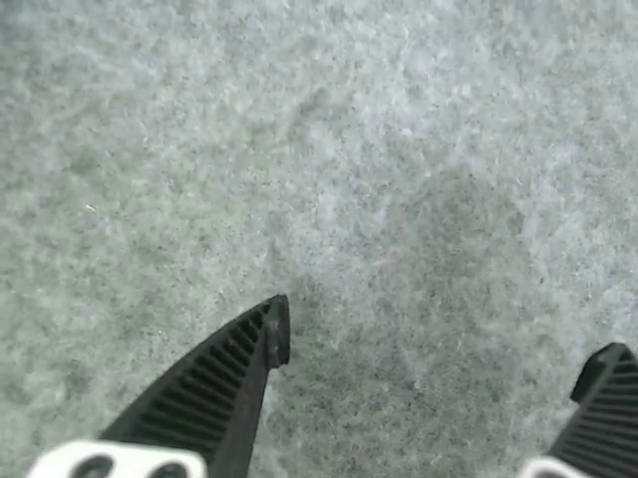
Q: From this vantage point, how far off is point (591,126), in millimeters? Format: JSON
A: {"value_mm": 182}
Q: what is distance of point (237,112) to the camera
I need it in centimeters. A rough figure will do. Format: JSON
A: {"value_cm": 15}
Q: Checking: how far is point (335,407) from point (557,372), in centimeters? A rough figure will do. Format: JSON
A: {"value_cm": 9}
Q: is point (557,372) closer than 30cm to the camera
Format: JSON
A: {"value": true}
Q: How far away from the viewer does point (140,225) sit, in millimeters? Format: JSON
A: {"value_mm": 141}
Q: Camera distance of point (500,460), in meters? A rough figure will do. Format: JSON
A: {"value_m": 0.16}
